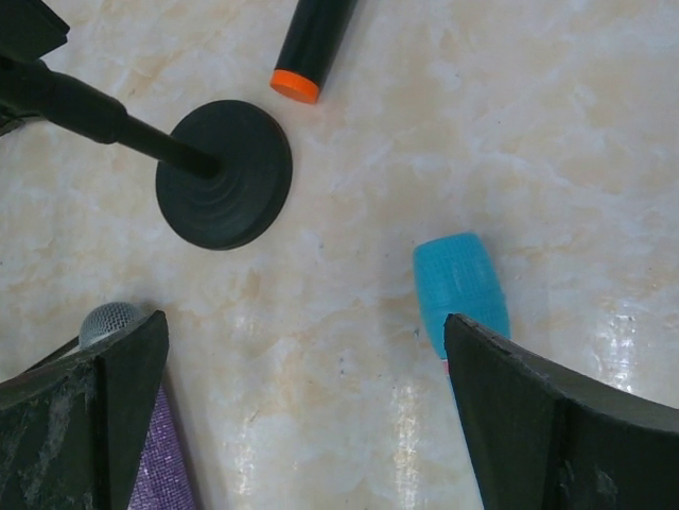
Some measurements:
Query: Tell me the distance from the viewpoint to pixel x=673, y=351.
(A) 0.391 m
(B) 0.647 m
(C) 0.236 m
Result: C
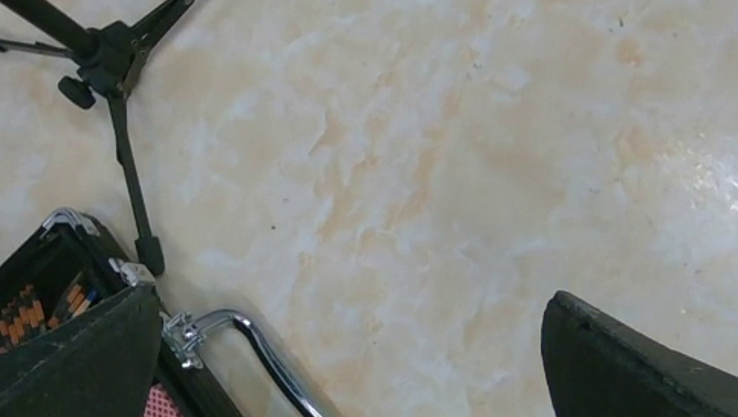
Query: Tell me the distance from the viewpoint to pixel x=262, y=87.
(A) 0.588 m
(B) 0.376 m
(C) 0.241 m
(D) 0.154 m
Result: B
